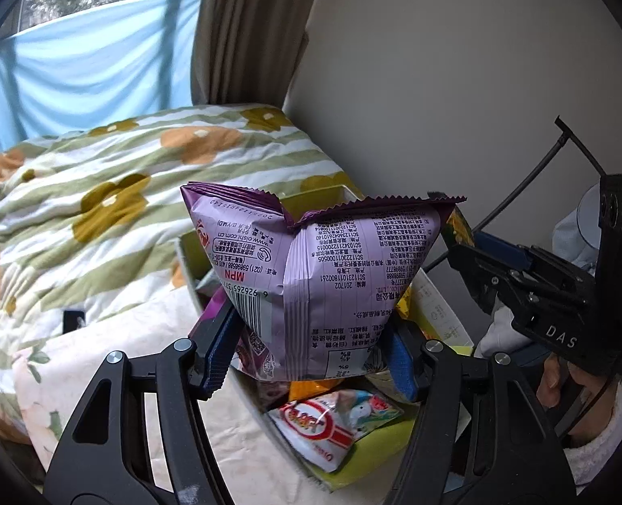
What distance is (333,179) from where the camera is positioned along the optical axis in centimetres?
87.0

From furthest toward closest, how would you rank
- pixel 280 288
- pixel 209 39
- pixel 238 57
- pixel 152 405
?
pixel 238 57
pixel 209 39
pixel 152 405
pixel 280 288

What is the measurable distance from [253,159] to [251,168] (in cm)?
4.9

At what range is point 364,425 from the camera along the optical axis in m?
0.23

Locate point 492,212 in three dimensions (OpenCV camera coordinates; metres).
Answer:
(0.470, -0.093, 0.513)

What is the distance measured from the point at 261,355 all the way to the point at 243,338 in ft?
0.04

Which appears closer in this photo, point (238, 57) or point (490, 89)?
point (490, 89)

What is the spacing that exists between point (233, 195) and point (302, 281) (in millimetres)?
46

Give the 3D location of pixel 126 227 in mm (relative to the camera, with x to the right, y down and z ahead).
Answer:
(-489, -56, 524)

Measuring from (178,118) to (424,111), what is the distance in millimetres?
993

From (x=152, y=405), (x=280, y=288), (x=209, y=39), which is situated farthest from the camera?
(x=209, y=39)

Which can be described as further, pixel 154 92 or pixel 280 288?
pixel 154 92

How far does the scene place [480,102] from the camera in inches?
20.18

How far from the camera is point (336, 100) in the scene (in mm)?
978

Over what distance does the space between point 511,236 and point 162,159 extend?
1182 mm

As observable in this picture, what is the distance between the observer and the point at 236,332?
9.1 centimetres

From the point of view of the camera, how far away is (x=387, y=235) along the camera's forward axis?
0.270 ft

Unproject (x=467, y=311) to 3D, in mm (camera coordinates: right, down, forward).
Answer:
(600, 238, 806)

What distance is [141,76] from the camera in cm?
80.9

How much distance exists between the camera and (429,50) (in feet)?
1.80

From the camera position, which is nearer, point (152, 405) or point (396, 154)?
point (152, 405)

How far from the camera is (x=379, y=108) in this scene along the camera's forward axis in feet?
2.69

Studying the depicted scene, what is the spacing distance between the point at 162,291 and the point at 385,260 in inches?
22.26
